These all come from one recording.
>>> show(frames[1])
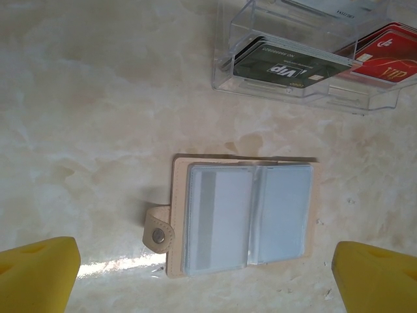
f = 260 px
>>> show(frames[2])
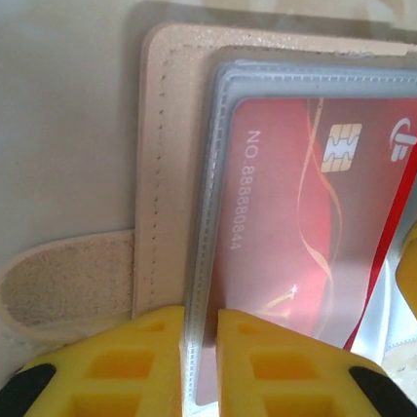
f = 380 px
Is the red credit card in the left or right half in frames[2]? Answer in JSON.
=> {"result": "right"}
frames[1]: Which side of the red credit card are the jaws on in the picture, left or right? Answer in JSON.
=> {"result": "left"}
